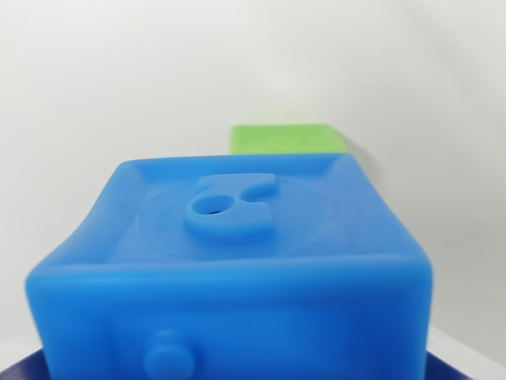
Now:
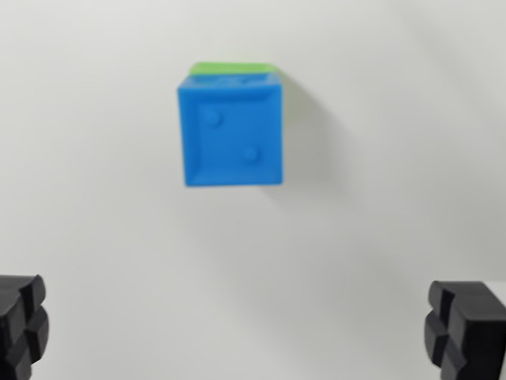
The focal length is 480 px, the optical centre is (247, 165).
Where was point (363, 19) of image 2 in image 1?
[445, 65]
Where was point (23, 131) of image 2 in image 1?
[19, 218]
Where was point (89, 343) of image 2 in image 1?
out of view
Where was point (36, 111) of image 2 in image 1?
[35, 194]
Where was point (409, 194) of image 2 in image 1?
[502, 274]
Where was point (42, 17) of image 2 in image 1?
[37, 80]
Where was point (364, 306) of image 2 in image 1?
out of view
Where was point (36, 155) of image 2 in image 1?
[37, 246]
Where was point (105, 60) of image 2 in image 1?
[119, 128]
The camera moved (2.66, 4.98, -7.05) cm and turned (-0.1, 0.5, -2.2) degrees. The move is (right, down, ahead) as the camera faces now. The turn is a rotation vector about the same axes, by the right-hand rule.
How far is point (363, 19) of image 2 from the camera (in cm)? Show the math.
Same point in image 1: (445, 65)
Lens distortion: small
Without the rotation = (445, 65) rotated by (0.1, -0.5, 2.2) degrees = (444, 72)
Parallax in x = 444 - 363 = 81 px
Pixels from centre = 444 - 247 = 197 px
Depth = (focal length × move right - pixels from centre × move ahead) / parallax = (480 × 2.66 - 197 × (-7.05)) / 81 = (1276.8 - (-1388.85)) / 81 = 2665.65 / 81 = 32.9 cm
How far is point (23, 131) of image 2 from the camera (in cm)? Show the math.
Same point in image 1: (19, 218)
Lens distortion: small
Without the rotation = (19, 218) rotated by (0.1, -0.5, 2.2) degrees = (12, 208)
Parallax in y = 208 - 131 = 77 px
Pixels from centre = 208 - 165 = 43 px
Depth = (focal length × move down - pixels from centre × move ahead) / parallax = (480 × 4.98 - 43 × (-7.05)) / 77 = (2390.4 - (-303.15)) / 77 = 2693.55 / 77 = 35.0 cm
